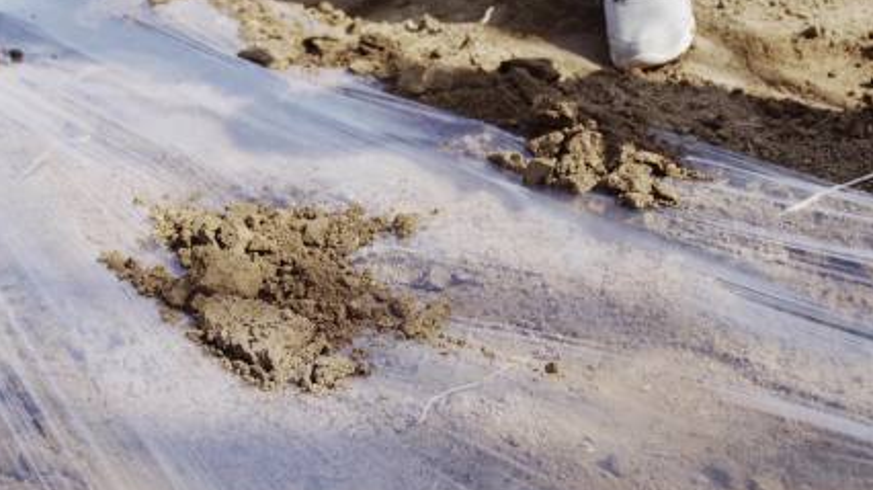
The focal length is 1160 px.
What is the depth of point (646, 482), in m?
0.983
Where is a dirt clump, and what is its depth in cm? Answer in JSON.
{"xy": [279, 290], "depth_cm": 115.1}
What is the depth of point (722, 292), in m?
1.117
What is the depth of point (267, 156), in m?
1.318
